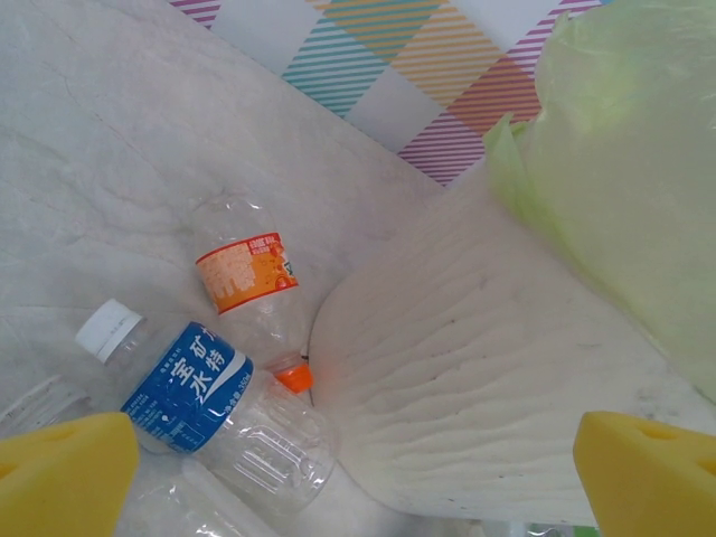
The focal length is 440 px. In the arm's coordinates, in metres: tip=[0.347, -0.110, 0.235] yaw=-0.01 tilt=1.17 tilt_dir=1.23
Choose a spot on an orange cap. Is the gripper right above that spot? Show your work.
Orange cap: at (293, 377)
Where the gripper would land: (109, 517)
Error right in the image: about 0.087 m
Error up in the image: about 0.086 m
Image right, in the arm's axes = (cos(yaw), sin(yaw)) = (cos(-0.01), sin(-0.01)) = (1.000, -0.010)
Image up, in the arm's axes = (-sin(yaw), cos(yaw)) = (0.010, 1.000)
Move = error right * image right + error up * image up = 0.087 * (1.000, -0.010) + 0.086 * (0.010, 1.000) = (0.088, 0.085) m
Target = tip + move = (0.347, -0.110) + (0.088, 0.085) = (0.435, -0.025) m
Distance to move = sqrt(0.088^2 + 0.085^2) = 0.122 m
Lined up (within 0.02 m)? 0.122 >= 0.02, so no
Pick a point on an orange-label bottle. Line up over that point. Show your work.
Orange-label bottle: at (248, 274)
Where the gripper would land: (109, 517)
Error right in the image: about 0.037 m
Error up in the image: about 0.141 m
Image right, in the arm's axes = (cos(yaw), sin(yaw)) = (cos(-0.01), sin(-0.01)) = (1.000, -0.010)
Image up, in the arm's axes = (-sin(yaw), cos(yaw)) = (0.010, 1.000)
Move = error right * image right + error up * image up = 0.037 * (1.000, -0.010) + 0.141 * (0.010, 1.000) = (0.038, 0.141) m
Target = tip + move = (0.347, -0.110) + (0.038, 0.141) = (0.385, 0.031) m
Distance to move = sqrt(0.038^2 + 0.141^2) = 0.146 m
Lined up before the move (within 0.02 m)? 0.146 >= 0.02, so no
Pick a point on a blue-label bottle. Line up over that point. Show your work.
Blue-label bottle: at (207, 392)
Where the gripper would land: (109, 517)
Error right in the image: about 0.018 m
Error up in the image: about 0.054 m
Image right, in the arm's axes = (cos(yaw), sin(yaw)) = (cos(-0.01), sin(-0.01)) = (1.000, -0.010)
Image up, in the arm's axes = (-sin(yaw), cos(yaw)) = (0.010, 1.000)
Move = error right * image right + error up * image up = 0.018 * (1.000, -0.010) + 0.054 * (0.010, 1.000) = (0.019, 0.054) m
Target = tip + move = (0.347, -0.110) + (0.019, 0.054) = (0.366, -0.056) m
Distance to move = sqrt(0.019^2 + 0.054^2) = 0.057 m
Lined up before the move (within 0.02 m)? 0.057 >= 0.02, so no
